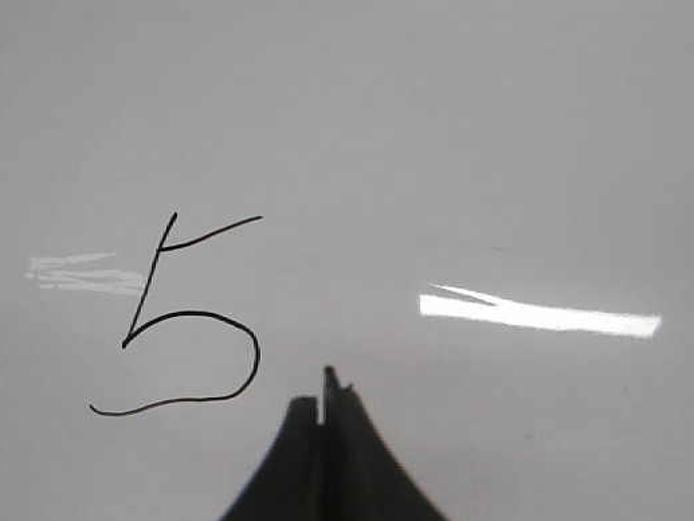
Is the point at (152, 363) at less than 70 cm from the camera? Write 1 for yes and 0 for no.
1
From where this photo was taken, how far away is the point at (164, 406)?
39.8 cm
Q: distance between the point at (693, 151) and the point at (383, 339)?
19.5 cm
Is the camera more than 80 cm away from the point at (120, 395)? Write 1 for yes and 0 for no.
0
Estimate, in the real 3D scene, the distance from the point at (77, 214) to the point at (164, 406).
13.7 cm
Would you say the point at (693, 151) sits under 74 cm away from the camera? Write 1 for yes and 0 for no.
1
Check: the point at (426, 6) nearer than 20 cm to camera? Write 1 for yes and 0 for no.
0
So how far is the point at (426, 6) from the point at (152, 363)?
27.3 cm
